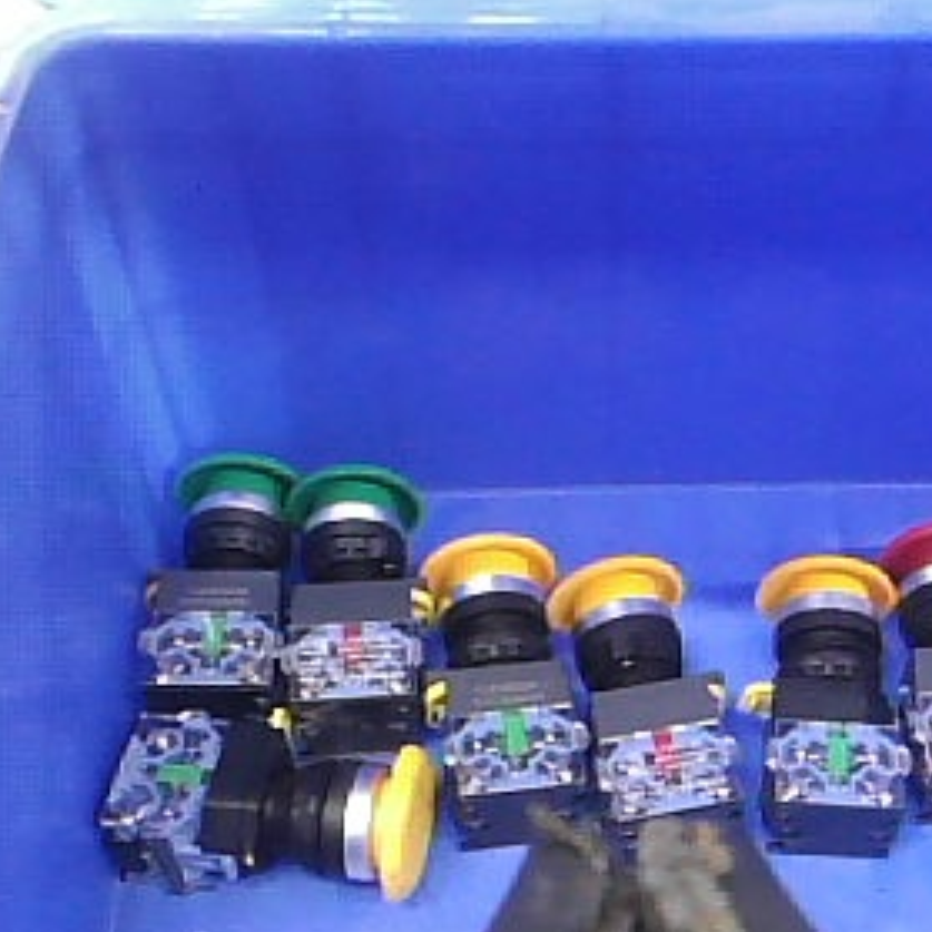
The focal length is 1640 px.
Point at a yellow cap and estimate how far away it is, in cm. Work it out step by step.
Pixel: (402, 833)
Edges: (392, 900), (412, 747)
Span in the image = √((412 − 392)² + (900 − 747)²) = 154 px
True span ≈ 3.7 cm
Distance from the camera = focal length × true span ÷ span in the image = 1640 × 3.7 ÷ 154 = 39.4 cm
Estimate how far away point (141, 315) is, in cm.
42.9
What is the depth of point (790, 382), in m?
0.468
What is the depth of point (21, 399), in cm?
35.8
